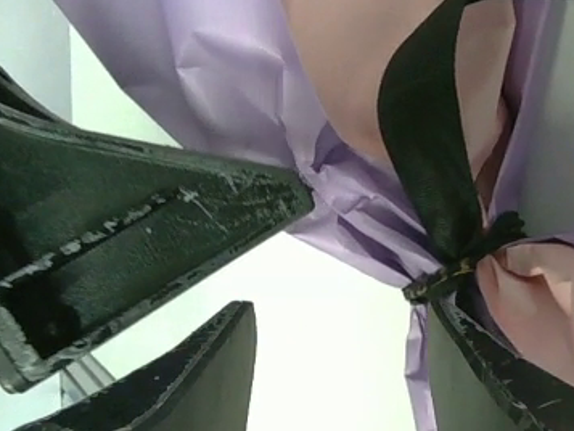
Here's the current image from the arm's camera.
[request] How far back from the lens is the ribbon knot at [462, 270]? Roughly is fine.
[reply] about 18 cm
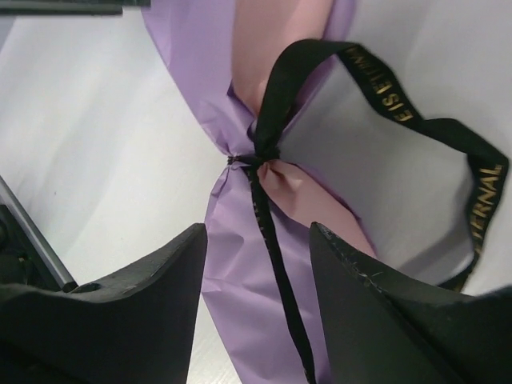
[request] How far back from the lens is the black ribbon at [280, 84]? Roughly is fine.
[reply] about 19 cm
